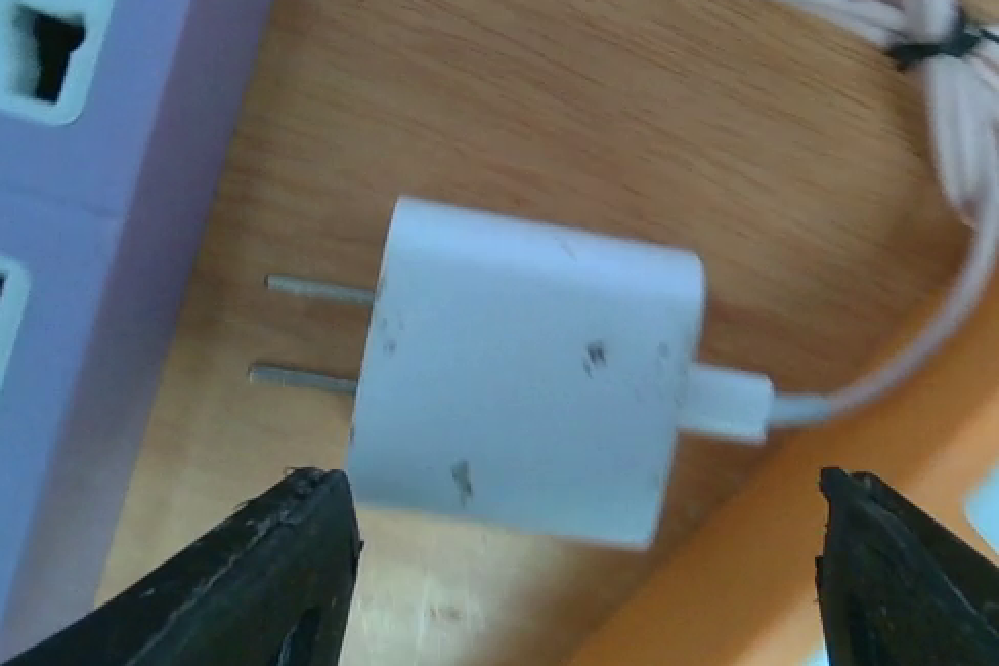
How much should the end effector move right or left, up or down, and forward or back to get to the orange strip at 995,527? Round it. -> Right by 6 cm, down by 1 cm, forward by 1 cm.
Tell me the distance from the camera to the purple strip at 54,158. Round it. -> 9 cm.
How much up-down offset separates the purple strip at 54,158 from the TCP's approach line in the tool frame? Round it. -> Up by 4 cm.
The purple strip at 54,158: left or right of the hand? -> Left.
Need depth of the white plug at 535,400 from the camera. Round it. -> 10 cm.
